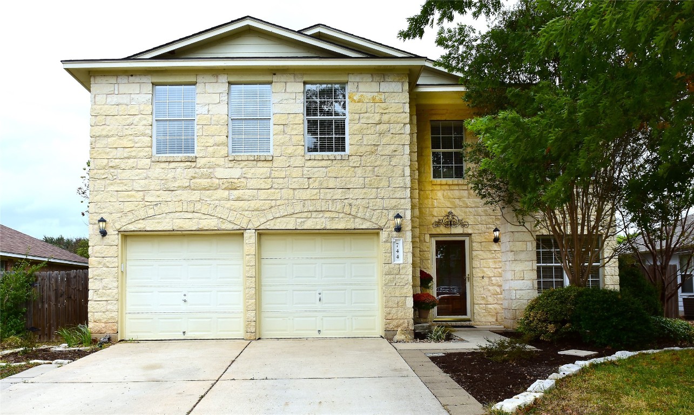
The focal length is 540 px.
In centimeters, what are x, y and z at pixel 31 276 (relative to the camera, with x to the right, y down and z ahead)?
(-720, 157, 1227)

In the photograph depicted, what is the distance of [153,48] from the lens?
12.1 meters

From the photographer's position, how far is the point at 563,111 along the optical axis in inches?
253

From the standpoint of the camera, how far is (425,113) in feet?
47.0

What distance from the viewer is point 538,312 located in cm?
1139

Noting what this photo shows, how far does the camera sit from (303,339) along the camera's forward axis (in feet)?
39.0

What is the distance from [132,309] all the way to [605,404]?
9636mm

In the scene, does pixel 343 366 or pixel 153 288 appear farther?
pixel 153 288

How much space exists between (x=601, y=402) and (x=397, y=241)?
20.3ft

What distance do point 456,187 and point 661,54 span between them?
8669mm

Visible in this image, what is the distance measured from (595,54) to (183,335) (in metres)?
9.77

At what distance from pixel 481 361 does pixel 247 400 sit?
4121 mm

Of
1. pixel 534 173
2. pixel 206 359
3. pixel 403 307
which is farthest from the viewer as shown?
pixel 403 307

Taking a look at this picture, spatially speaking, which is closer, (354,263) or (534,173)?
(534,173)

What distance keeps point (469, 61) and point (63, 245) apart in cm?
3955

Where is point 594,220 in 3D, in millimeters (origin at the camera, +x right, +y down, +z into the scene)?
(5772, 309, 12547)

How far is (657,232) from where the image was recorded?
13.5 meters

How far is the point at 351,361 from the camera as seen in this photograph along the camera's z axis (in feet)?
29.9

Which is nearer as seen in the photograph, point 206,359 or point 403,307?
point 206,359

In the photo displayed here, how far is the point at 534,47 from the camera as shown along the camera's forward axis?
302 inches

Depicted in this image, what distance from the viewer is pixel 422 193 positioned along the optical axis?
14.0 m

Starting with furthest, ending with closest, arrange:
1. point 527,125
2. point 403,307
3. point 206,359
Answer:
1. point 403,307
2. point 206,359
3. point 527,125

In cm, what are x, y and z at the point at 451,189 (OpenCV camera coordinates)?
(275, -46, 1409)
